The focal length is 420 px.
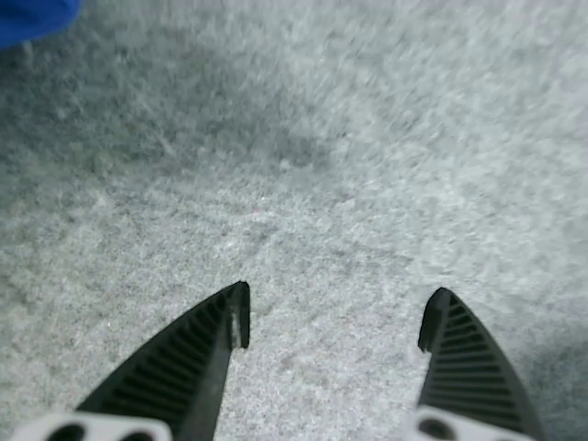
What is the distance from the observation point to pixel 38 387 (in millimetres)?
172

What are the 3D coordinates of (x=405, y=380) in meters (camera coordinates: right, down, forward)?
(0.053, 0.075, 0.189)

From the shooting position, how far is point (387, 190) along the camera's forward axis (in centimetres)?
17.5

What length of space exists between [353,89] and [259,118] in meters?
0.039

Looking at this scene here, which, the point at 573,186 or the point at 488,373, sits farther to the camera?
the point at 573,186

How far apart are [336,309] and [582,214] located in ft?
0.388

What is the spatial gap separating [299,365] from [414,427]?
4.51 inches

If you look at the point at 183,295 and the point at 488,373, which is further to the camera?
the point at 183,295

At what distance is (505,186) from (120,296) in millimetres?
168

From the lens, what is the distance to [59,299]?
0.549 ft

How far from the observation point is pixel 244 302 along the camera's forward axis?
118 millimetres

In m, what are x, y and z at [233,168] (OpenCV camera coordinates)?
(-0.022, -0.019, 0.167)

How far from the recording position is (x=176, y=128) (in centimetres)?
16.2

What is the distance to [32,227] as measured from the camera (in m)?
0.162

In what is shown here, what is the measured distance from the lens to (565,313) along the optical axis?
0.193 metres

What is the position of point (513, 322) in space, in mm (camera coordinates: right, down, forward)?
(103, 48, 191)

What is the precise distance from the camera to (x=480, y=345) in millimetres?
94

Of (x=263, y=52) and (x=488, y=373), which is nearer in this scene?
(x=488, y=373)

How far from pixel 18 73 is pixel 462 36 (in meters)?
0.171

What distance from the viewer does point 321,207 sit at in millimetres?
173

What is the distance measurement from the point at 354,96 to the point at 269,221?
0.061 metres
